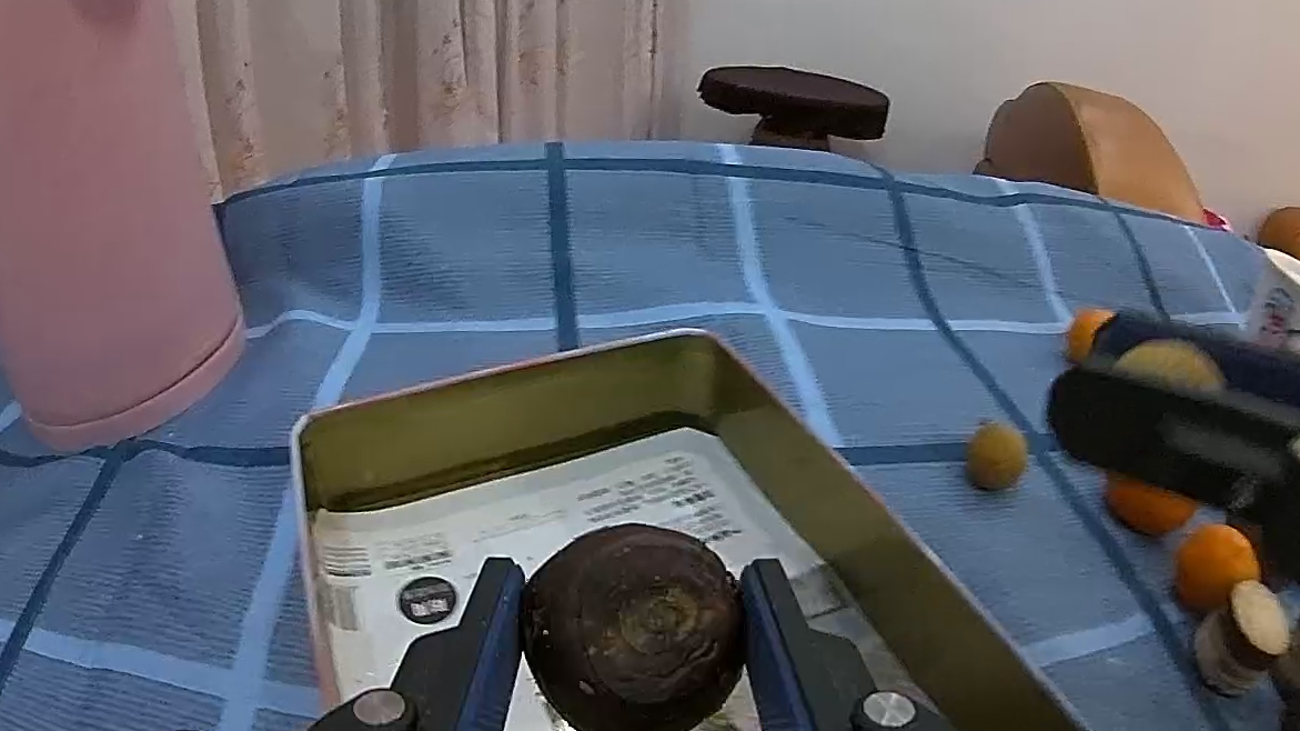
[INFO] gripper opening for the dark brown round fruit at x=634, y=654: 3.7 cm
[INFO] the open tin at x=854, y=516 to the checked blue tablecloth at x=654, y=260 straight line: 21.2 cm
[INFO] shallower of the small yellow-brown fruit at x=995, y=454 and the open tin at x=854, y=516: the open tin
